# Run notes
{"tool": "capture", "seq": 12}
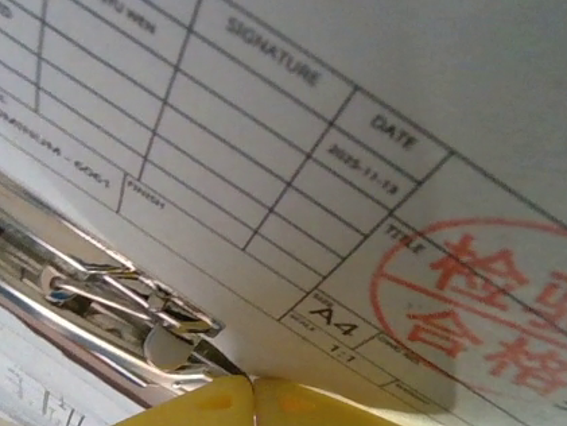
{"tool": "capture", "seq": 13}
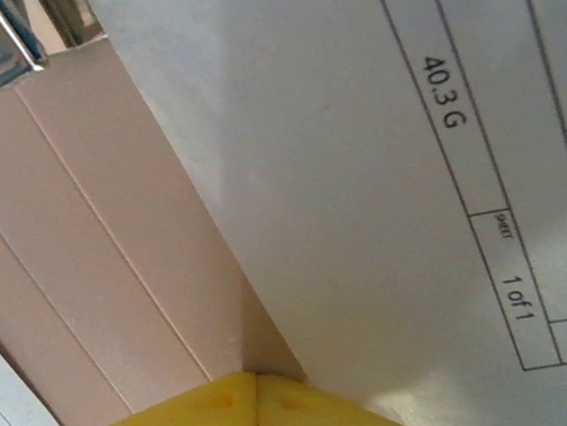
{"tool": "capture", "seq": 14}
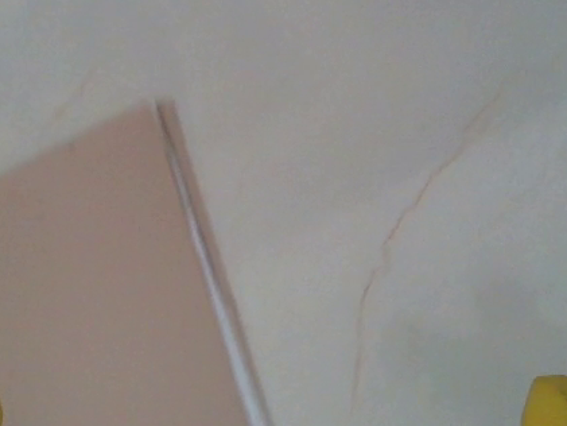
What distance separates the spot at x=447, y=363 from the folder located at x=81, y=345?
225 mm.
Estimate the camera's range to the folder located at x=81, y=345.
338 mm.
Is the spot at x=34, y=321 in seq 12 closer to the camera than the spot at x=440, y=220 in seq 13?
No.
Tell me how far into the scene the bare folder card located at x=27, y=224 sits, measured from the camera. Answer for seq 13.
85 mm.
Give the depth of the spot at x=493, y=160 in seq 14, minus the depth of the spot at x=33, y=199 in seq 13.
184 mm.
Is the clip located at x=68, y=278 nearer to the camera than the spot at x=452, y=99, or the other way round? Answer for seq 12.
The spot at x=452, y=99.
